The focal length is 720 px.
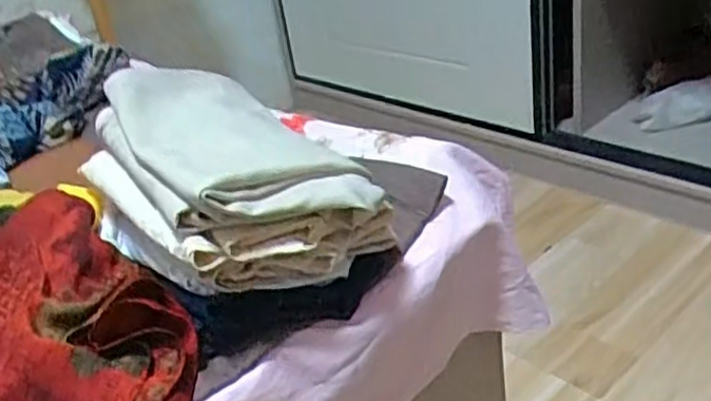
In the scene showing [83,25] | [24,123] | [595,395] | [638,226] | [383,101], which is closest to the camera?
[24,123]

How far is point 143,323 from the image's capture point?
21.74 inches

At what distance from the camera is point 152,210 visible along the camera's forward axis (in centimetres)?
57.9

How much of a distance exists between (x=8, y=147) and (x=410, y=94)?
122.0 centimetres

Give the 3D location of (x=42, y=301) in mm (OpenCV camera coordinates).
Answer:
(-247, 80, 568)

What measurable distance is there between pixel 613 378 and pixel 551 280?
0.861 feet

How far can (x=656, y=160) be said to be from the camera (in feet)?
5.24

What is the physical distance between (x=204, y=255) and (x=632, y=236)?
118.4cm

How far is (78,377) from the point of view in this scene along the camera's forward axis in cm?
53.1

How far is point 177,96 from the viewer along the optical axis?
2.246 ft

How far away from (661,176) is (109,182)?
1.22 meters

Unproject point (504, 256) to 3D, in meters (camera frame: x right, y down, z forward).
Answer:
(0.145, 0.055, 0.696)

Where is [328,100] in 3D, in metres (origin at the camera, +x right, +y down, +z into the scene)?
(-0.085, -0.317, 2.280)

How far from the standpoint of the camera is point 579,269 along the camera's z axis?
1.41 meters

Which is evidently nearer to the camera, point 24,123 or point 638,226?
point 24,123

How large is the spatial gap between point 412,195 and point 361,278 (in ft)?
0.36

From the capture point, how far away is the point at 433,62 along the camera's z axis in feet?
6.15

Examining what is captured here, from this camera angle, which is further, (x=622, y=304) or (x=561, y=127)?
(x=561, y=127)

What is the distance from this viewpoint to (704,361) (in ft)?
3.75

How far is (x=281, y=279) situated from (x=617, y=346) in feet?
2.80

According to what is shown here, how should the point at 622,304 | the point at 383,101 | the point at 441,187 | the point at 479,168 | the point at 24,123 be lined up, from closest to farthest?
1. the point at 441,187
2. the point at 479,168
3. the point at 24,123
4. the point at 622,304
5. the point at 383,101

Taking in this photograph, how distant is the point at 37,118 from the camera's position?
1015 mm

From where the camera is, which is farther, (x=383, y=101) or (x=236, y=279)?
(x=383, y=101)
